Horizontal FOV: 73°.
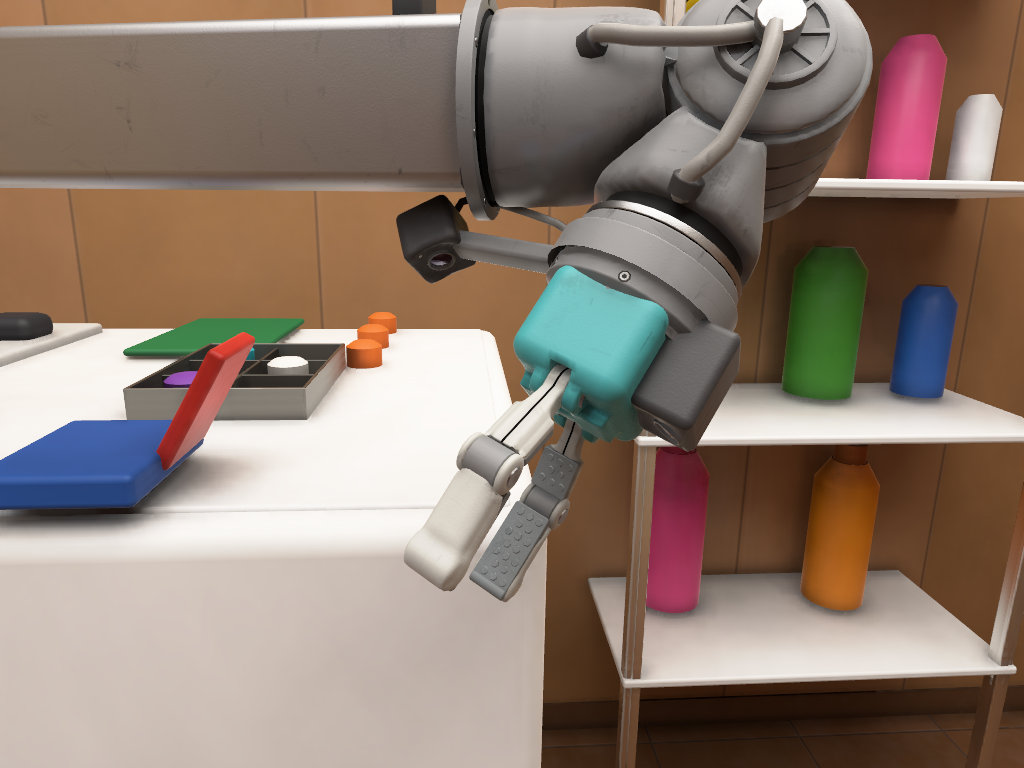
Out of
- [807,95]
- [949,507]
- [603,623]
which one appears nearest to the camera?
[807,95]

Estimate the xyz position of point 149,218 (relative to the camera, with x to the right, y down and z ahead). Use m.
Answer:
(-0.579, -0.264, 1.102)

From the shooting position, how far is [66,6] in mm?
1022

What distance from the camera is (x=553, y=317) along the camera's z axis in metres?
0.221

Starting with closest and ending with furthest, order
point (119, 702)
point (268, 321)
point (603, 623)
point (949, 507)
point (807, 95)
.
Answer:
1. point (807, 95)
2. point (119, 702)
3. point (268, 321)
4. point (603, 623)
5. point (949, 507)

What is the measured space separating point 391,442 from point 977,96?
108.6 cm

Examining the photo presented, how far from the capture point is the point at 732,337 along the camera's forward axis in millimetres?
216

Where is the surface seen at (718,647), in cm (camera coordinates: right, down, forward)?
(33.1, 42.3, 110.8)

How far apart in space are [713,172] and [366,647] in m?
0.296

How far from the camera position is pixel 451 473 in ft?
1.378

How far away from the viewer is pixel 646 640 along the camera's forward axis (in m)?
1.123

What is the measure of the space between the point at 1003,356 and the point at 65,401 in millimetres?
1447

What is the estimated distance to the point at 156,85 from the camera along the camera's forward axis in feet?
0.861

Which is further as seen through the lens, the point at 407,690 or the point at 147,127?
the point at 407,690

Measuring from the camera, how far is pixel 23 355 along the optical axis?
0.715m

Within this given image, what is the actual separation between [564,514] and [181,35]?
9.02 inches

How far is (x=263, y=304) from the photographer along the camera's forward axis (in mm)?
1147

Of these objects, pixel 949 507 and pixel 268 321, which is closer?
pixel 268 321

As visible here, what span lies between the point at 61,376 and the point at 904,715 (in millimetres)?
1628

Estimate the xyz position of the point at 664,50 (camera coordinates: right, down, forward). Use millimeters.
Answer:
(52, -114, 236)

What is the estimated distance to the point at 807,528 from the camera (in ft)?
4.334

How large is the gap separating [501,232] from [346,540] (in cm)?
85.8

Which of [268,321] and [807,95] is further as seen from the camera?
[268,321]
